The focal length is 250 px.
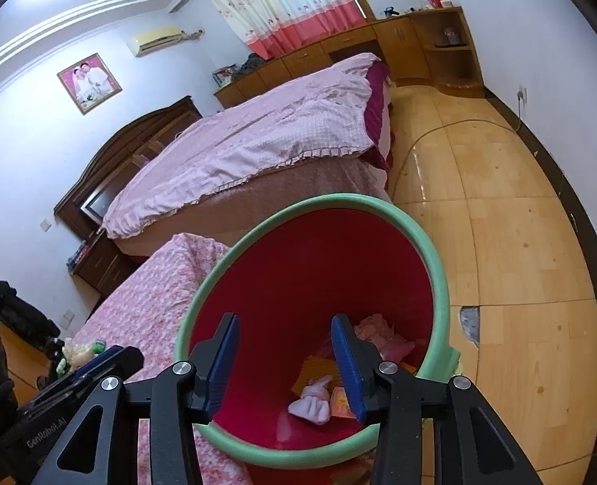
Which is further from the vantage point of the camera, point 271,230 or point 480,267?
point 480,267

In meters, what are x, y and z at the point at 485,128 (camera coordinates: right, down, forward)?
(1.181, -0.728, 1.153)

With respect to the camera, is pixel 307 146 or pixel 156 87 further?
pixel 156 87

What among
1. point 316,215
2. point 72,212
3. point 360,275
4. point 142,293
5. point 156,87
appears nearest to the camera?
point 316,215

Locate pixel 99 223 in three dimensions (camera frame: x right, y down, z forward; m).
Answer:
(-1.660, -0.179, 1.646)

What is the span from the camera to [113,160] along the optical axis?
73.30 inches

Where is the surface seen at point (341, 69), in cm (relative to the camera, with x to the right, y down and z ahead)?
(25.9, -101.6, 122.5)

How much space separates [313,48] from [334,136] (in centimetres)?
248.7

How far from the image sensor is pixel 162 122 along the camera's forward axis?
7.573 ft

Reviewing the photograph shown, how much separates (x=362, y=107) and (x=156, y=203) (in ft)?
3.437

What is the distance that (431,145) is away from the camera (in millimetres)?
1266

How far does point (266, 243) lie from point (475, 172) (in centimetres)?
117.6

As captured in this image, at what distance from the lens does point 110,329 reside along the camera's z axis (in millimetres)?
351

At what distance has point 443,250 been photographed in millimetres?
809

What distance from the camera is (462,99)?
1516 mm

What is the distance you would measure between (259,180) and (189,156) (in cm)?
107.5

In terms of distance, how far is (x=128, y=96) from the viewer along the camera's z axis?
1953 mm

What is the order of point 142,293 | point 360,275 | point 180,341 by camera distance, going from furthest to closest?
point 142,293, point 360,275, point 180,341

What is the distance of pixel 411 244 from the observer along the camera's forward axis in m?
0.186

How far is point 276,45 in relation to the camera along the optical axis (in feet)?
8.036

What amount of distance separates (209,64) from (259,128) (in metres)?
3.089

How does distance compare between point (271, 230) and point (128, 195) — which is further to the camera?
point (128, 195)

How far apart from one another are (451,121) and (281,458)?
1.903m
